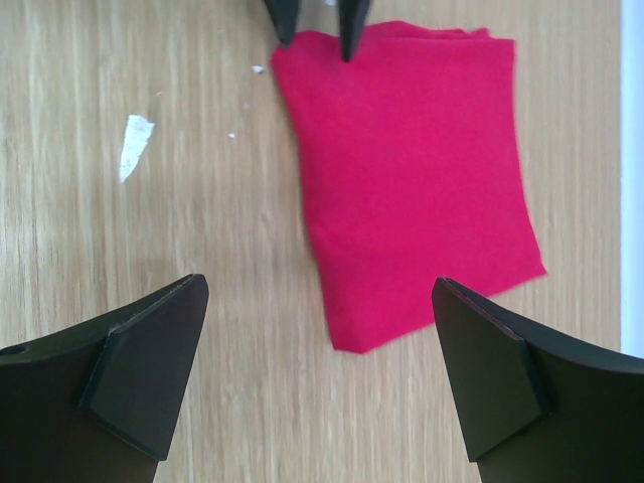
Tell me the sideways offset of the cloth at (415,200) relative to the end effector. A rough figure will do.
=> 67mm to the right
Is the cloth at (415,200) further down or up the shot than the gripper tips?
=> up
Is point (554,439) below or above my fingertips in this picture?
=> below
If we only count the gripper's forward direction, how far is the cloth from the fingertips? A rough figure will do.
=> 119mm
